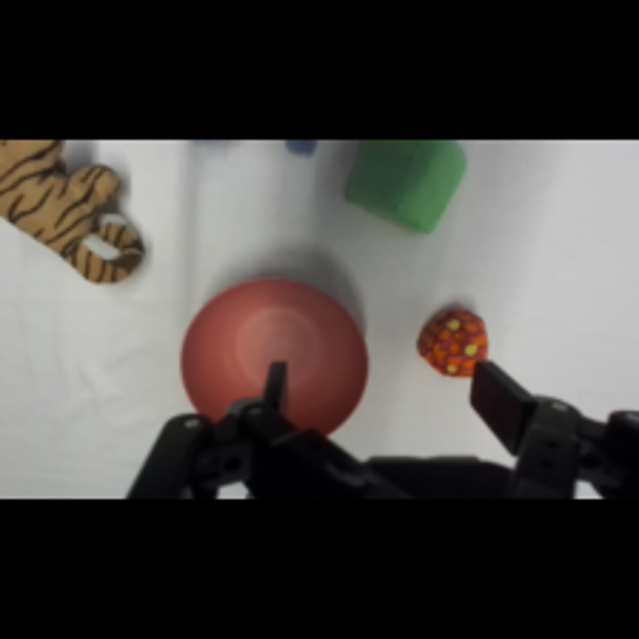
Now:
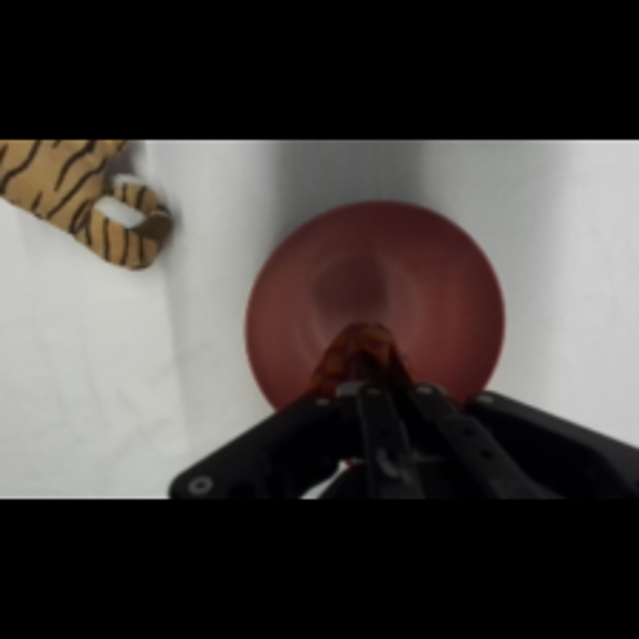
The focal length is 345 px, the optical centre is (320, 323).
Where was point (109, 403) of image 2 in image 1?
[72, 378]
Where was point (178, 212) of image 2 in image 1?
[149, 246]
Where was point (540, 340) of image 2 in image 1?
[410, 386]
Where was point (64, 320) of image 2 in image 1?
[44, 309]
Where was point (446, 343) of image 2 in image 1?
[336, 378]
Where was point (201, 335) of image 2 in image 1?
[154, 338]
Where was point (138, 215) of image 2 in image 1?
[115, 251]
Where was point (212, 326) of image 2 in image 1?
[164, 334]
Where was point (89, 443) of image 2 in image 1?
[51, 406]
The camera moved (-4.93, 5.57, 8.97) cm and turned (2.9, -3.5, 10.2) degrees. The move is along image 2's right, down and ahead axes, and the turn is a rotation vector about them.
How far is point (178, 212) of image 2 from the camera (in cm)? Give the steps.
In image 1: (149, 246)
Lens distortion: small
With the camera's turn undone = (149, 246) rotated by (-2.9, 3.5, -10.2) degrees = (167, 294)
Parallax in y = 294 - 212 = 82 px
Pixels from centre = 294 - 323 = -29 px
Depth = (focal length * move down - pixels from centre * move ahead) / parallax = (345 * 5.57 - (-29) * 8.97) / 82 = (1921.65 - (-260.13)) / 82 = 2181.78 / 82 = 26.6 cm
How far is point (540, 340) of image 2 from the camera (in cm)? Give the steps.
In image 1: (410, 386)
Lens distortion: small
With the camera's turn undone = (410, 386) rotated by (-2.9, 3.5, -10.2) degrees = (445, 386)
Parallax in x = 445 - 540 = -95 px
Pixels from centre = 445 - 320 = 125 px
Depth = (focal length * move right - pixels from centre * move ahead) / parallax = (345 * (-4.93) - 125 * 8.97) / (-95) = (-1700.85 - 1121.25) / (-95) = -2822.1 / (-95) = 29.7 cm
